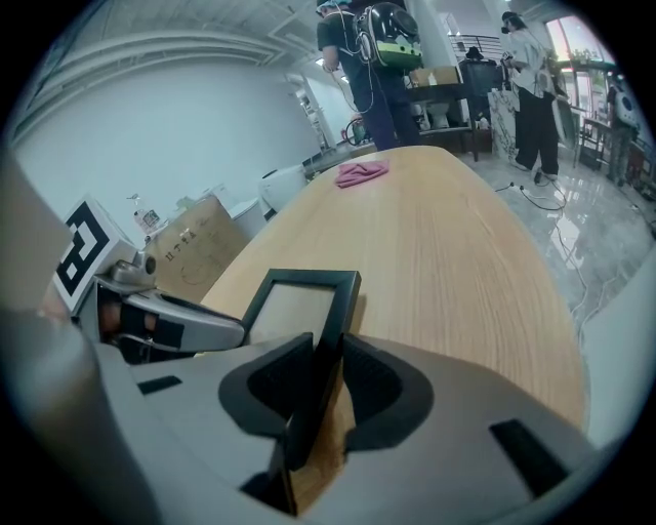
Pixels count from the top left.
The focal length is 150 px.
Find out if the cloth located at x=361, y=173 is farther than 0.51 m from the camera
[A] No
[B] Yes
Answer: A
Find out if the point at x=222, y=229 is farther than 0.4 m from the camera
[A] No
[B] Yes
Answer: B
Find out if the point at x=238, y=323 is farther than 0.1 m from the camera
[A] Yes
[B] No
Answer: A
